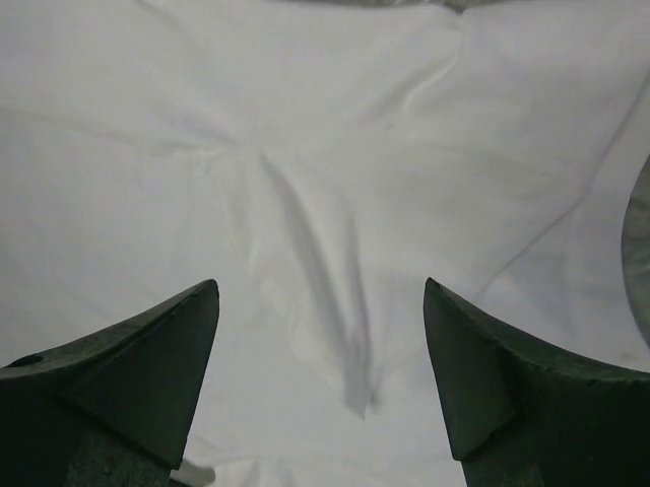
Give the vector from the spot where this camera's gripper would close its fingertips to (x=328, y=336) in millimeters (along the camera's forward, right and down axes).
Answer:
(129, 2, 48)

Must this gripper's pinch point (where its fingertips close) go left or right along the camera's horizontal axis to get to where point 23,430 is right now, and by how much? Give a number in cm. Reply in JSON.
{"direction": "left", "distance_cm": 4.0}

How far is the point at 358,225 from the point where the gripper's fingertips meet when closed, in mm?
114

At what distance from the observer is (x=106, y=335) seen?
93 mm

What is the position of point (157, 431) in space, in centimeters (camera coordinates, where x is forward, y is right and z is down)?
(9.8, -4.3, 4.7)

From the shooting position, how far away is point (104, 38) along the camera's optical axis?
28.8 cm

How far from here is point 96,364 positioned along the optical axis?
74 millimetres

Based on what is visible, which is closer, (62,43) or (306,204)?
(306,204)

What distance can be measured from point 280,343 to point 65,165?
8.86 inches

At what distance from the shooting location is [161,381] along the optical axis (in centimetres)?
10.0

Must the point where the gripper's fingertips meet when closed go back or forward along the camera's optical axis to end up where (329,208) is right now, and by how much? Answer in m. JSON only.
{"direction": "forward", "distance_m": 0.112}

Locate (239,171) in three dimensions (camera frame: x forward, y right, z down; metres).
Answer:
(0.276, -0.065, -0.048)

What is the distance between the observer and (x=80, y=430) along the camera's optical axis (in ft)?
0.226

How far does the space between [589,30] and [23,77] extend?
1.298 ft

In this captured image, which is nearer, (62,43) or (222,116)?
(222,116)

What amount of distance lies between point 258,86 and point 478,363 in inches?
9.01

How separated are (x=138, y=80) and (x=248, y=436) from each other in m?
0.282

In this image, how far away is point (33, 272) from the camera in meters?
0.351

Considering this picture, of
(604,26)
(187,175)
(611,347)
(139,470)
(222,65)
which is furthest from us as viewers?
(187,175)

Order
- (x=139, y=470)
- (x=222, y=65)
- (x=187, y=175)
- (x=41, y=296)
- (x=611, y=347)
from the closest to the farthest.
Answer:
(x=139, y=470)
(x=611, y=347)
(x=222, y=65)
(x=187, y=175)
(x=41, y=296)

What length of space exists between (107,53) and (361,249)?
234mm

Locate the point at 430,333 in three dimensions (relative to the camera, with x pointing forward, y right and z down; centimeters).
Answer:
(13.7, 3.3, 3.2)

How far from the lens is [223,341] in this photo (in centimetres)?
30.4

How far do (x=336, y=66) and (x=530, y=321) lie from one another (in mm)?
194

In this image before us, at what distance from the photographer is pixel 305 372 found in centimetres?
28.9

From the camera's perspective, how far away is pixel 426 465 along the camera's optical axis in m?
0.274

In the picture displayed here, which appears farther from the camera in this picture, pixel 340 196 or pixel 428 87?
pixel 340 196
